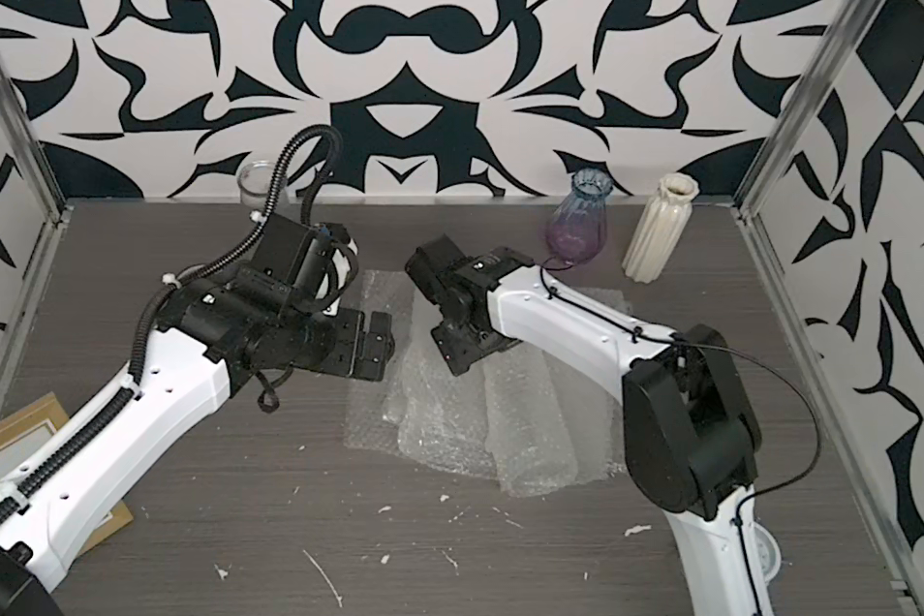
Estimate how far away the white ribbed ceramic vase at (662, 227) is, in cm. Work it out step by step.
True span ≈ 17.5 cm
Opposite edges: (638, 282), (685, 172)
Span in pixels = √((685 - 638)² + (282 - 172)²) = 120 px
Focal length ≈ 730 px
Depth = focal length × true span / span in pixels = 730 × 17.5 / 120 = 106.5 cm
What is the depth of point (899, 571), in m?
0.905
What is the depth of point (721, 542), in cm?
59.9
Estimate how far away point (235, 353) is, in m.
0.530
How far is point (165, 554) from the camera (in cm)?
87.0
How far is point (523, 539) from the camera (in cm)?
88.1
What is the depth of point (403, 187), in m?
1.252
